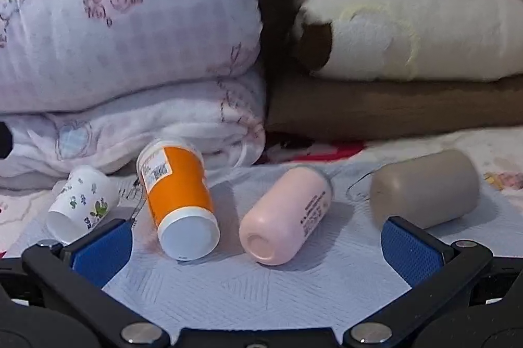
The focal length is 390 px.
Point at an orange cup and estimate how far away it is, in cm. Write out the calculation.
Position in the image: (171, 168)
Endpoints: (148, 208), (208, 189)
Span in pixels = sqrt((208 - 148)^2 + (208 - 189)^2) = 63 px
Actual span: about 6.4 cm
Distance from the camera = focal length * actual span / span in pixels = 390 * 6.4 / 63 = 39.6 cm
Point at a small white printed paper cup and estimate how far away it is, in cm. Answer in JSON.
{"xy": [87, 196], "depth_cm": 41.5}
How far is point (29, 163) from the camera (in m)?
0.531
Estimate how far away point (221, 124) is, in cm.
51.5
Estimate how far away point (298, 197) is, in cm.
37.1
